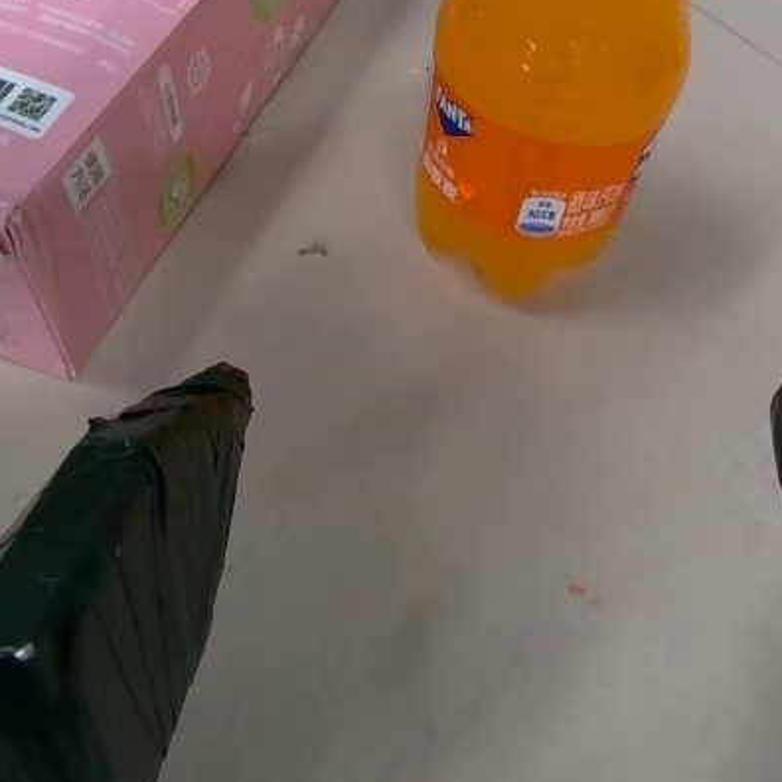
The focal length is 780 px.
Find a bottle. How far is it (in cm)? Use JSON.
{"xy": [569, 79], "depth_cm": 15.7}
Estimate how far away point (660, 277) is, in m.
0.22
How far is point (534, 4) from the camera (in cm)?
15.0
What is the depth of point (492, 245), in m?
0.20
